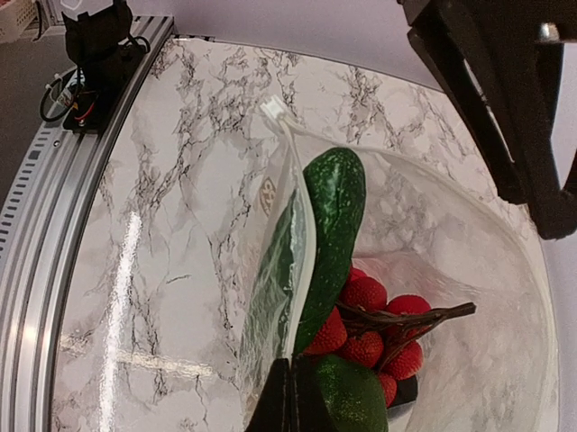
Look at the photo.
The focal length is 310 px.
Depth to point x=422, y=165, please. [cm] No need to be exact. Just the number.

43

What's the camera depth reading for point x=344, y=413 (cm)? No need to be exact. Just the number.

15

Of point x=383, y=150 and point x=344, y=32, which one is farther from the camera?

point x=344, y=32

Depth to point x=309, y=86, please. [cm] No need to be exact. Just the number.

47

Is the camera more than 90 centimeters away from point x=484, y=230?

Nope

Quick sanity check: point x=93, y=103 more than 20 centimeters out from the camera?

Yep

I'd like to know the distance between point x=422, y=165 and point x=484, y=230. [cm] No need to be exact. Just the number.

14

